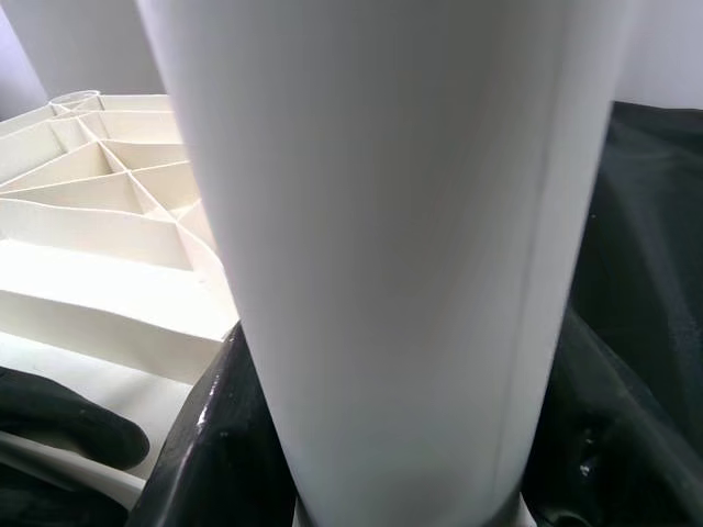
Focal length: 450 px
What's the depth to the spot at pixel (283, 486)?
0.062 m
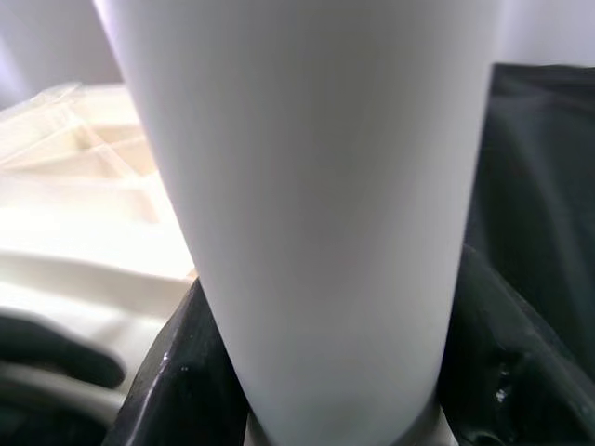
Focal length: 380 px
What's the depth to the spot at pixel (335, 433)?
0.058 m
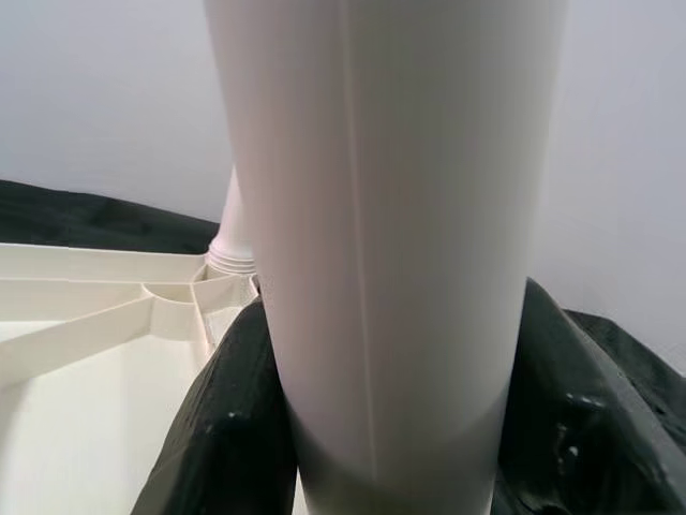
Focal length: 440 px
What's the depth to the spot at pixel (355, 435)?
0.057 m
